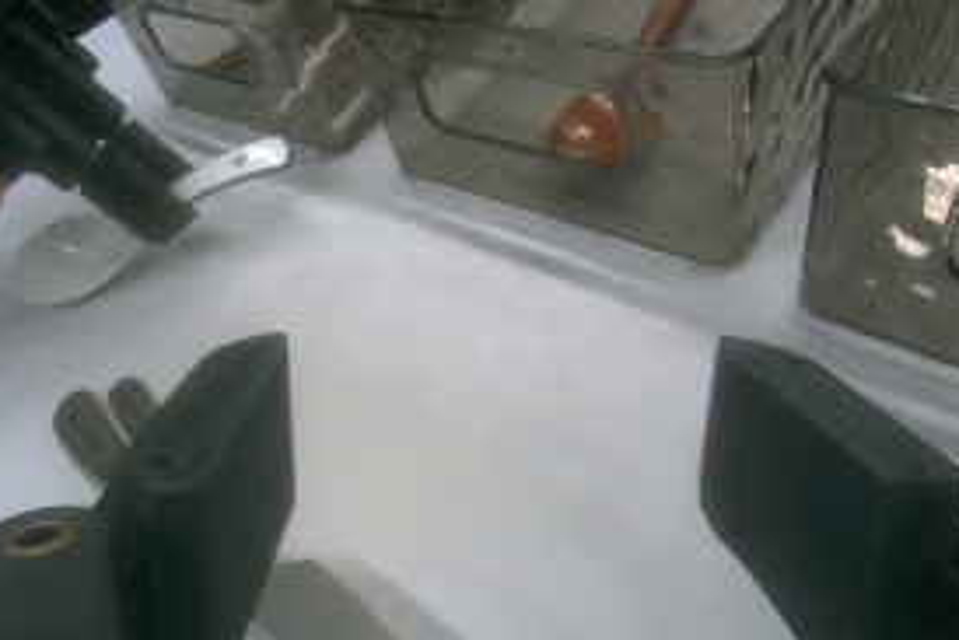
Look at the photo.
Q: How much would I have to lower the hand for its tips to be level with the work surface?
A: The drop is 10.0 cm.
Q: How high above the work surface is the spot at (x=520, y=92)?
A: It's 0.0 cm up.
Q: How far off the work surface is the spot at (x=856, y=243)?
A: It's 3.6 cm up.
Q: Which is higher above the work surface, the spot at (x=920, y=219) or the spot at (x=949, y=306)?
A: It's the spot at (x=920, y=219).
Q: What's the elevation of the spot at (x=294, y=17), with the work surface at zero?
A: Its height is 6.6 cm.
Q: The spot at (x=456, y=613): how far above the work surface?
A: It's 0.0 cm up.
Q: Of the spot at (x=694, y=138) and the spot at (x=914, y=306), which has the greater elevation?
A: It's the spot at (x=694, y=138).
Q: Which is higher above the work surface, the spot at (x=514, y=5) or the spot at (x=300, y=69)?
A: It's the spot at (x=300, y=69).
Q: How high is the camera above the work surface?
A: The camera is at 18.8 cm.
